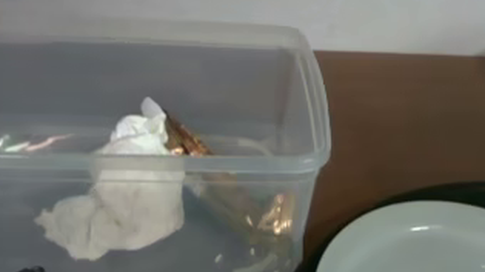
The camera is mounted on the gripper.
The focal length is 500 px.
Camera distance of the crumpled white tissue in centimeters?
25.3 cm
